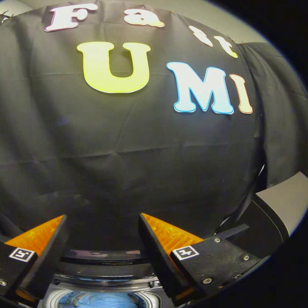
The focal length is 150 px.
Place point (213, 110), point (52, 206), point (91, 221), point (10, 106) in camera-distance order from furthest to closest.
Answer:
point (213, 110) > point (91, 221) > point (52, 206) > point (10, 106)

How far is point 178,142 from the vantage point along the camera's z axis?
68.8 cm

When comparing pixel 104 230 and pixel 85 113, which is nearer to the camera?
pixel 85 113

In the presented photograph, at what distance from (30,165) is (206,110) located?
0.839 metres

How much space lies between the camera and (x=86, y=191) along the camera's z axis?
22.88 inches

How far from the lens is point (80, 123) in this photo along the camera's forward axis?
0.505 metres

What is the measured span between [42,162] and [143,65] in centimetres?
64.0

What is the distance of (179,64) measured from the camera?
59.7 cm

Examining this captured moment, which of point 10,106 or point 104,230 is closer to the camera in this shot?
point 10,106

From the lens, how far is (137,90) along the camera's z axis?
57.5 centimetres

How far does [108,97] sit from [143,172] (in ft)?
1.327

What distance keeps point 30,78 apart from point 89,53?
27.5 centimetres

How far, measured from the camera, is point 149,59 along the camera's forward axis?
0.555 metres

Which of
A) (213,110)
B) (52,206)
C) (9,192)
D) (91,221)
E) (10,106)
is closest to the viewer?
(10,106)

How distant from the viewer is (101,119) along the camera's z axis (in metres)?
0.542

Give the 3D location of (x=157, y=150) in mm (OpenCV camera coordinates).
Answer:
(15, -16, 665)

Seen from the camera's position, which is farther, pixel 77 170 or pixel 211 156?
pixel 211 156

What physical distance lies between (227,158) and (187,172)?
0.921ft

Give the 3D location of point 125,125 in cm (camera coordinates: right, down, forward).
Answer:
(-11.1, -13.5, 59.1)

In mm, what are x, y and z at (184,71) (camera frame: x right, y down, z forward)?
(186, -452, 611)

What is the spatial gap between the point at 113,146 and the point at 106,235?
574mm

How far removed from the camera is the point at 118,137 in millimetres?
588

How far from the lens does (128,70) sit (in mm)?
536
